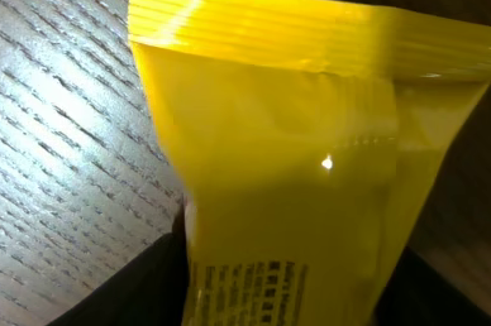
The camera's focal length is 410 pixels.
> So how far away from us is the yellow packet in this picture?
I'd estimate 3 inches.
